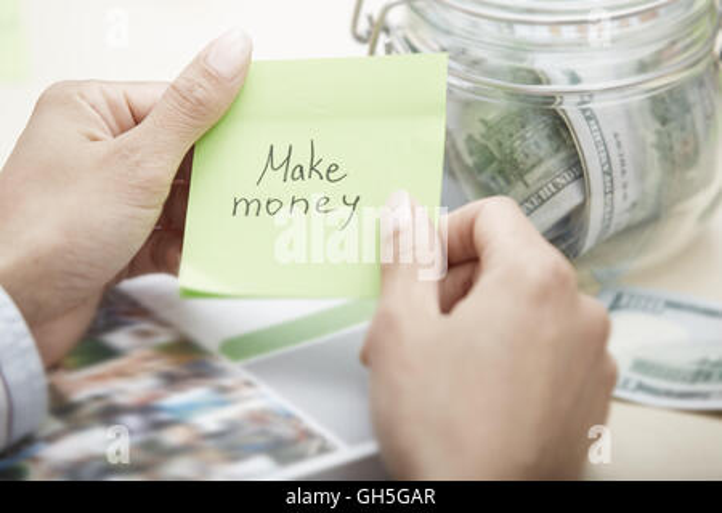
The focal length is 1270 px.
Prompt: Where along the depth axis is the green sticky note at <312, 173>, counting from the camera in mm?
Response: 383

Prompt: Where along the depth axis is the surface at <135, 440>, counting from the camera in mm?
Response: 371

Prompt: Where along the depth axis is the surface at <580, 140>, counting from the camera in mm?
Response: 385

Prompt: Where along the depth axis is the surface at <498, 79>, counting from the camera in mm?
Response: 391

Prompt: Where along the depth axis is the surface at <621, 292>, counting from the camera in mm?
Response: 411

